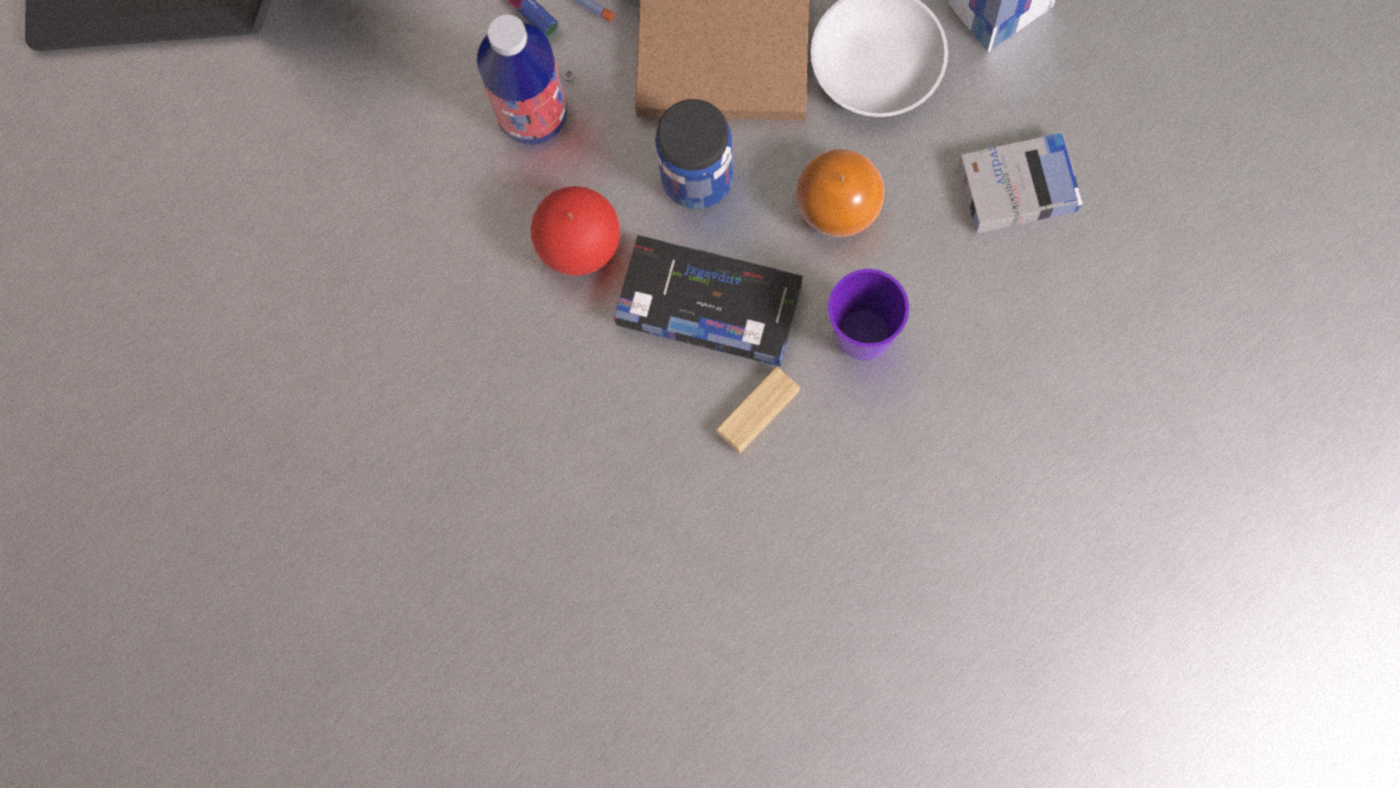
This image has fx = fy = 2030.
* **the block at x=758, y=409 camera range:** 6 ft.
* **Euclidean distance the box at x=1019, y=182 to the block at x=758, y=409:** 1 ft.
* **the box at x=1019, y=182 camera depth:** 6 ft.
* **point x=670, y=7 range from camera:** 6 ft.
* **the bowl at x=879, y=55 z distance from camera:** 6 ft.
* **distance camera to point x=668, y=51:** 6 ft.
